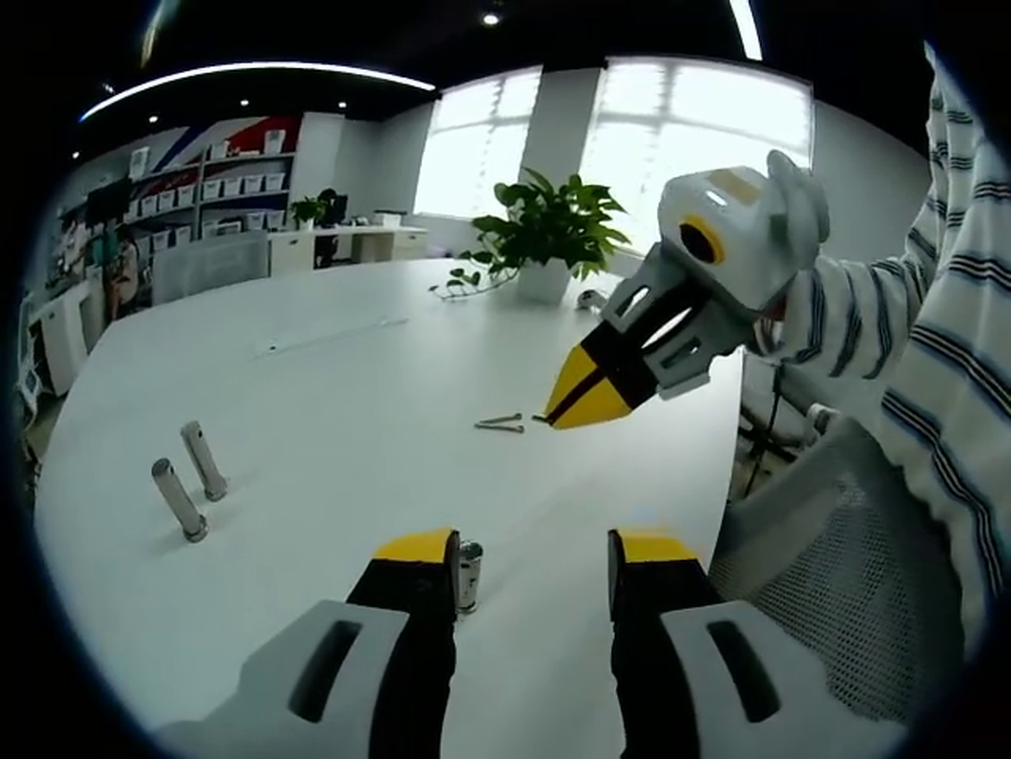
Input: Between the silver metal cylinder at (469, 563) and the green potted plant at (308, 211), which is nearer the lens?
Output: the silver metal cylinder
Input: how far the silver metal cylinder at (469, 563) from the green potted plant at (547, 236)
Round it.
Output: 75 centimeters
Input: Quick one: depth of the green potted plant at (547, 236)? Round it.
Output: 74 centimeters
